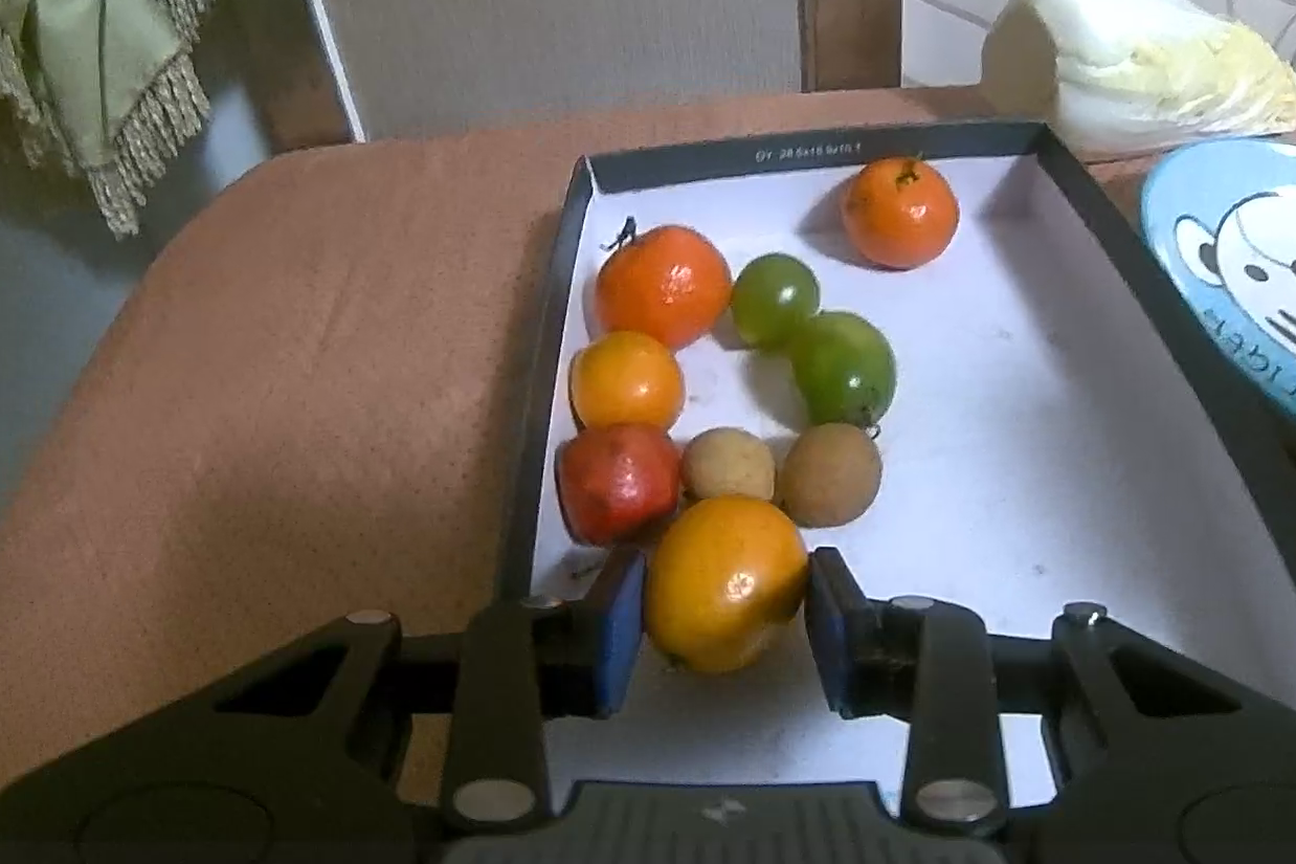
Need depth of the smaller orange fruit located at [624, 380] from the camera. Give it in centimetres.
20.2
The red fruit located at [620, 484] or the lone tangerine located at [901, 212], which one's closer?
red fruit
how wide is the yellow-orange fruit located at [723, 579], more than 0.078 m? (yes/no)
no
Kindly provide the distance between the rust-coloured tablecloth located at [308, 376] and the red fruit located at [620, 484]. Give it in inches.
5.9
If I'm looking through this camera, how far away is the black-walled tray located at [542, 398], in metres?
0.192
